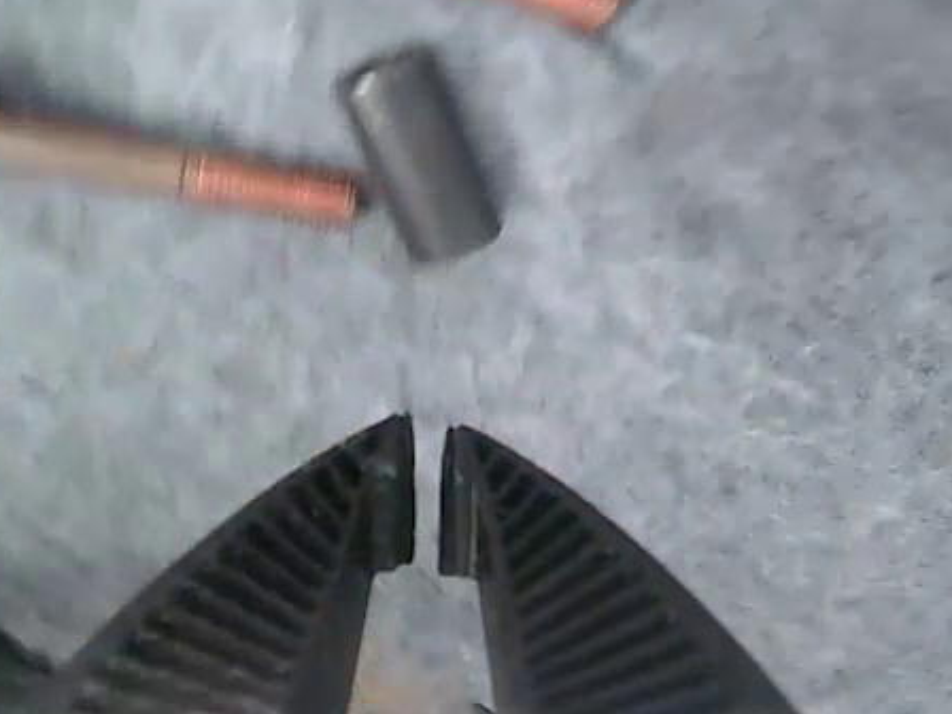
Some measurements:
Tip to tip, the slanting loose sleeve measures about 37 mm.
The span of the slanting loose sleeve from edge to edge is 19 mm.
